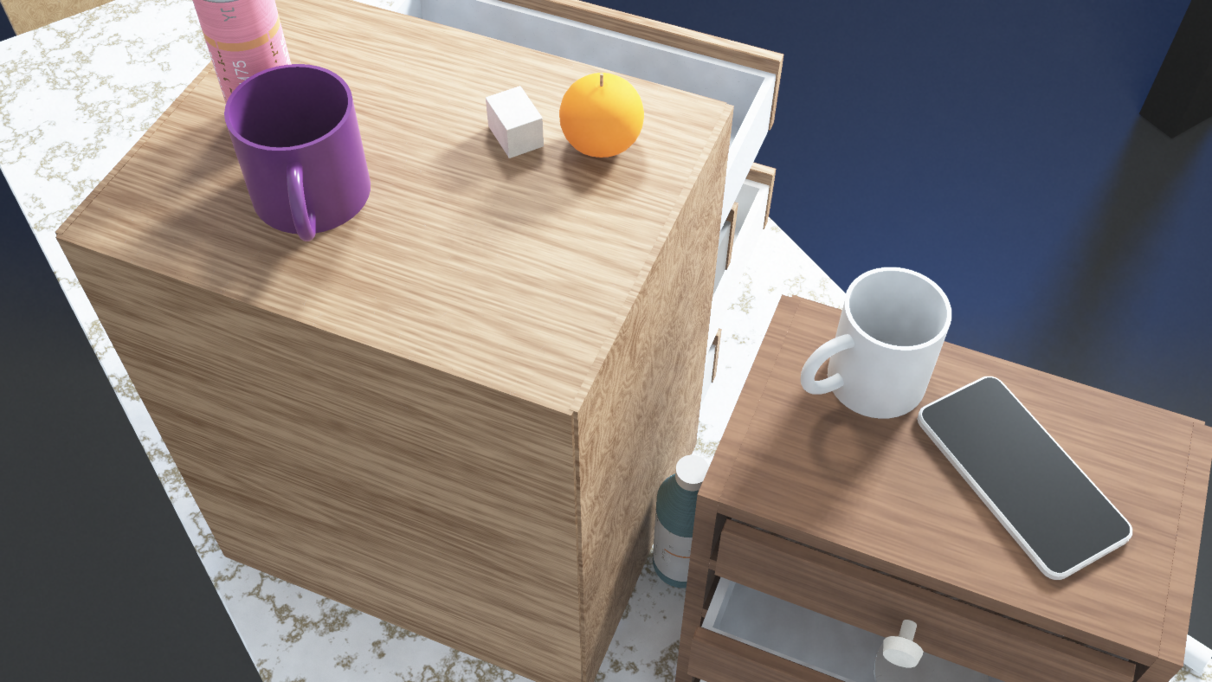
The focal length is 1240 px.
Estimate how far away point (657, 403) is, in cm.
103.5
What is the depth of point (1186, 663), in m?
1.173
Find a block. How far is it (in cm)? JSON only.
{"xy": [514, 122], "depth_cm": 89.5}
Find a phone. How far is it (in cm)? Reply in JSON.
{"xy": [1024, 478], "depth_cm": 87.5}
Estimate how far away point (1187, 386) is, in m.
2.468
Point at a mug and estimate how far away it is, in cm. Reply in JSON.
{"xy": [306, 169], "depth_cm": 82.0}
